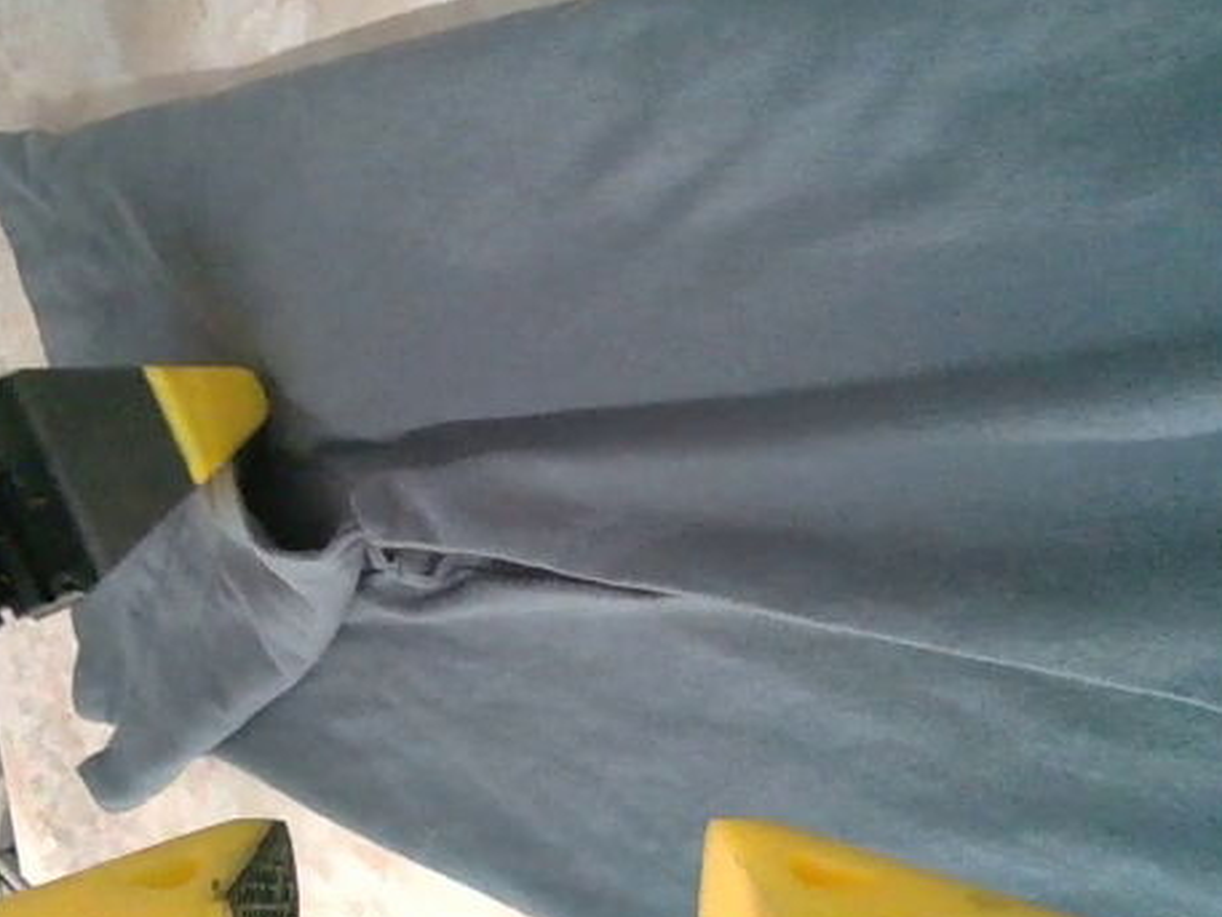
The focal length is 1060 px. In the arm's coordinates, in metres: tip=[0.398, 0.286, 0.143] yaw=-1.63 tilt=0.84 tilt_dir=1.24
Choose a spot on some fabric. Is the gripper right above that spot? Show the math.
Fabric: at (795, 343)
Spot straight below the gripper: (1044, 553)
Error right in the image ≈ -0.050 m
Error up in the image ≈ 0.031 m
Image right, in the arm's axes = (cos(yaw), sin(yaw)) = (cos(-1.63), sin(-1.63)) = (-0.059, -0.998)
Image up, in the arm's axes = (-sin(yaw), cos(yaw)) = (0.998, -0.059)
Move = error right · image right + error up · image up = -0.050 · (-0.059, -0.998) + 0.031 · (0.998, -0.059) = (0.034, 0.048) m
Target = tip + move = (0.398, 0.286) + (0.034, 0.048) = (0.432, 0.334) m
Length of the move = √(0.034² + 0.048²) = 0.059 m
Lined up (within 0.02 m)? 0.059 ≥ 0.02, so no
